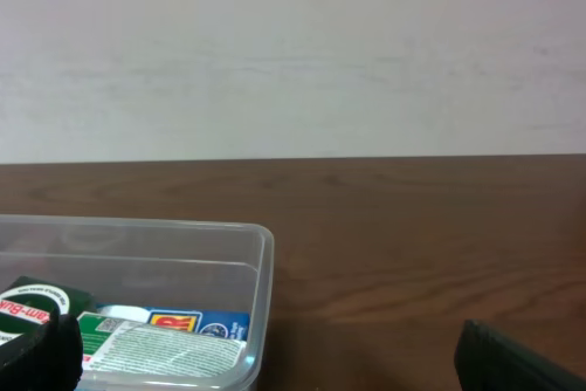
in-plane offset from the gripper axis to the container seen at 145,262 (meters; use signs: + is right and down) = [-0.100, 0.095]
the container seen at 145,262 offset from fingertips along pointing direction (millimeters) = 188
